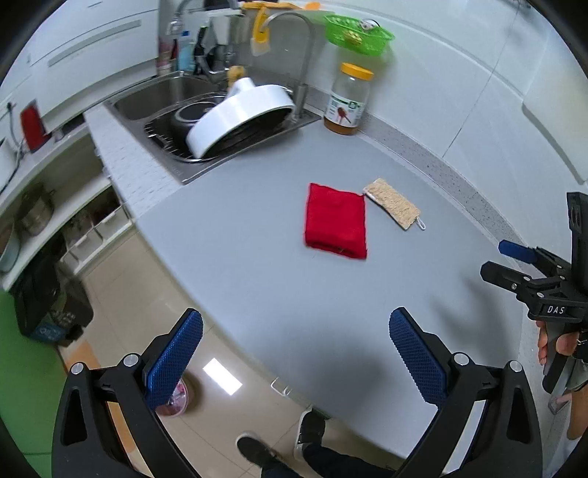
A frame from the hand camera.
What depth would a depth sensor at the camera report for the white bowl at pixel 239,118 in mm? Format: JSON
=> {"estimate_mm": 304}
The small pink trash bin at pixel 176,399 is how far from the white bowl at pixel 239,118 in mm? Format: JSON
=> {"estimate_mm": 1060}
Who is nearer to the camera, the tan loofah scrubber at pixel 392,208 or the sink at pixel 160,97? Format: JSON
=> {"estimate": "tan loofah scrubber"}
